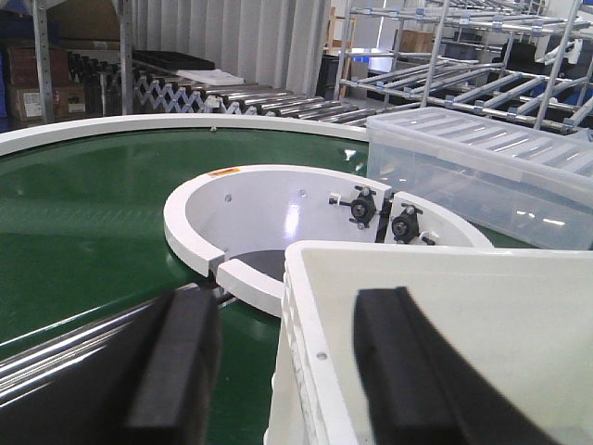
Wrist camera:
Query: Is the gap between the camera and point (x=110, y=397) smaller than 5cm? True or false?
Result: false
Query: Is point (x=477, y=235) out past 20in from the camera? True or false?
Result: true
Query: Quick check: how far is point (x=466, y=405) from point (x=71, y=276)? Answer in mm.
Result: 727mm
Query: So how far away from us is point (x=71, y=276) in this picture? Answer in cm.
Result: 70.5cm
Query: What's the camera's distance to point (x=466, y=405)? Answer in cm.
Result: 7.6cm
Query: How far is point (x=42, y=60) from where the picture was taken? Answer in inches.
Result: 78.3in
